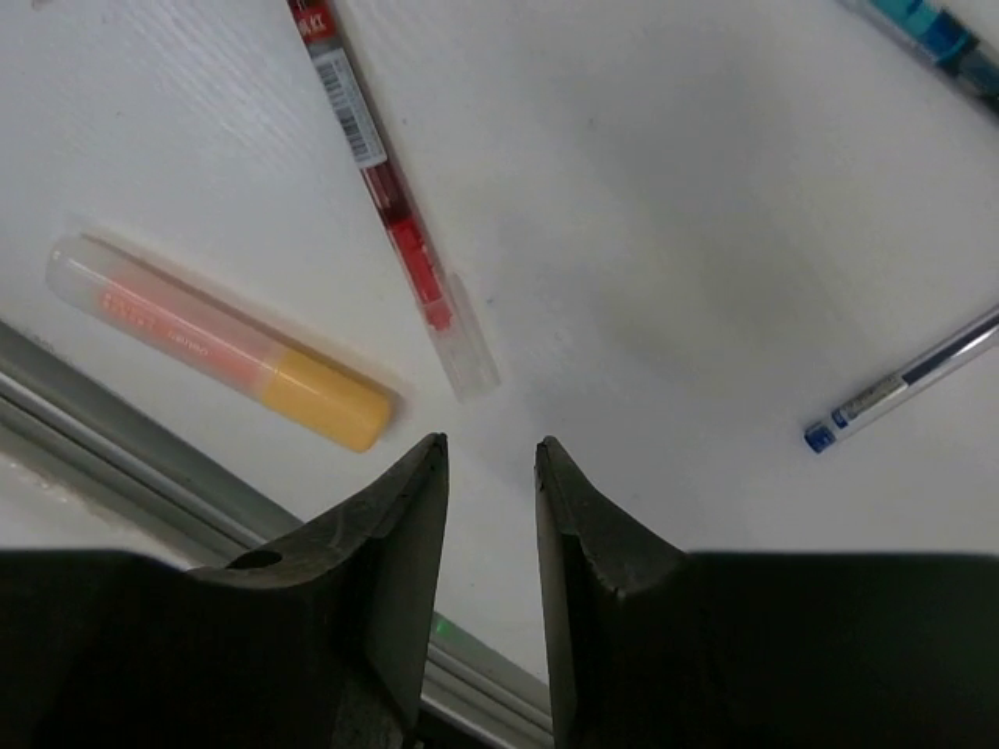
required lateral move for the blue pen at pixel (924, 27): right
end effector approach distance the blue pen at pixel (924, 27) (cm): 7.5
